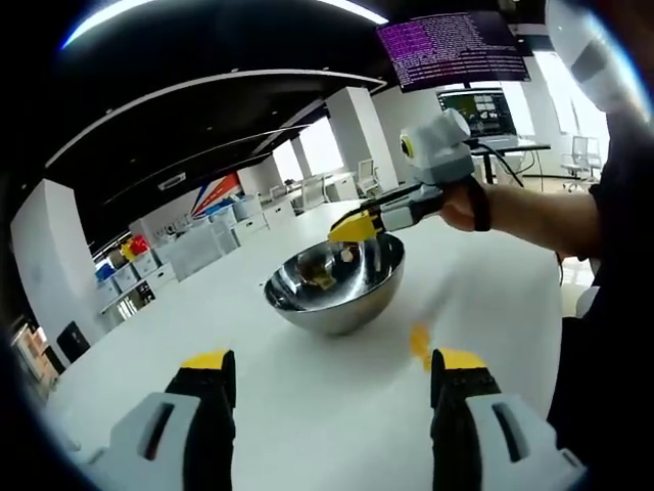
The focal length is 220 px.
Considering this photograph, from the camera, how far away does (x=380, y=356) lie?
0.23 meters

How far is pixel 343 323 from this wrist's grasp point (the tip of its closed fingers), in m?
0.11

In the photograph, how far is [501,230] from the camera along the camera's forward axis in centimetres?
21.7

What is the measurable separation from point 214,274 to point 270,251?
267 mm

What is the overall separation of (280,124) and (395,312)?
584.2 centimetres

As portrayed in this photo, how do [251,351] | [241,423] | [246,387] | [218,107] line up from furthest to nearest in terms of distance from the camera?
[218,107] > [251,351] > [246,387] > [241,423]

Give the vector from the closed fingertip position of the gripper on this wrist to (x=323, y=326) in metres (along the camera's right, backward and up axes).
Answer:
(-0.009, -0.105, -0.034)

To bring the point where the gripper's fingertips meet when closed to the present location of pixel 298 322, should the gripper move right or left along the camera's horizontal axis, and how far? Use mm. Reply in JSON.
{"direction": "left", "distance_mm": 37}

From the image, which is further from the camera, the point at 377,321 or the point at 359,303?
the point at 377,321

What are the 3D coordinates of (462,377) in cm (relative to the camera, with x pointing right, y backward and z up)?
(5.1, -6.4, -5.1)

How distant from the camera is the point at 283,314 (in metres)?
0.24

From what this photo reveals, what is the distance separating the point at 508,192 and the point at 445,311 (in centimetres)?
17.7

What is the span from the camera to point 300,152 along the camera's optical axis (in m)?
5.67

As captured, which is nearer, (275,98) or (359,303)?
(359,303)

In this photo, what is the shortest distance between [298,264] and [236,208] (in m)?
2.23

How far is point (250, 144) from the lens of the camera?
5471 mm

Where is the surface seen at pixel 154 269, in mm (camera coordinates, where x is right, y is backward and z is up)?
(-1801, -1613, -195)

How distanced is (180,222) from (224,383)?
326.52 inches

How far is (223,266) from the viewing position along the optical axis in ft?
2.77

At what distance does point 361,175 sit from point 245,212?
207.2cm

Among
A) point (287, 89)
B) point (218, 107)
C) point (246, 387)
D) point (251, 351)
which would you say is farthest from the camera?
point (287, 89)

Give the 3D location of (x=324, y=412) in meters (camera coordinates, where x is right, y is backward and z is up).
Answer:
(-0.010, -0.180, -0.170)

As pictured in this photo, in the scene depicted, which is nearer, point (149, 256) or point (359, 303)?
point (359, 303)

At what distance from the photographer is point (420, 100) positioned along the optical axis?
3.44 m

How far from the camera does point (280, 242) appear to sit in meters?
0.86

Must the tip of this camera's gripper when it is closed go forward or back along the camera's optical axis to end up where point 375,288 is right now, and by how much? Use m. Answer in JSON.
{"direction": "forward", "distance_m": 0.089}

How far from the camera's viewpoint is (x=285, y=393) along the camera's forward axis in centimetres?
21.6
